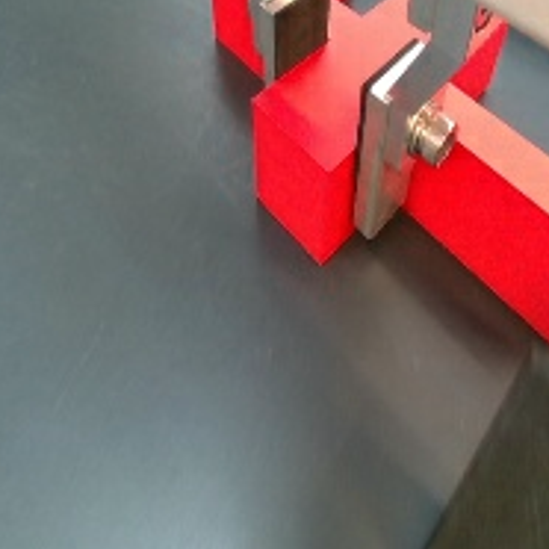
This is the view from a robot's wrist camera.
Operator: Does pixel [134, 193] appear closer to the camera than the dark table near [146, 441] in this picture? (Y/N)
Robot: N.
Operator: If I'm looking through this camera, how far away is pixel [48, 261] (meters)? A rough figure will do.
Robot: 0.14 meters.
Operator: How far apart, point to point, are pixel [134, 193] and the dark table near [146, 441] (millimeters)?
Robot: Roughly 64 millimeters in a straight line.
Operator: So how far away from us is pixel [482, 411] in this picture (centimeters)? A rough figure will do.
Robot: Roughly 12 centimeters from the viewpoint.
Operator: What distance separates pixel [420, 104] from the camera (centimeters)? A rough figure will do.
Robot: 11 centimeters, roughly.
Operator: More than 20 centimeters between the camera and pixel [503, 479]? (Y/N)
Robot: N.
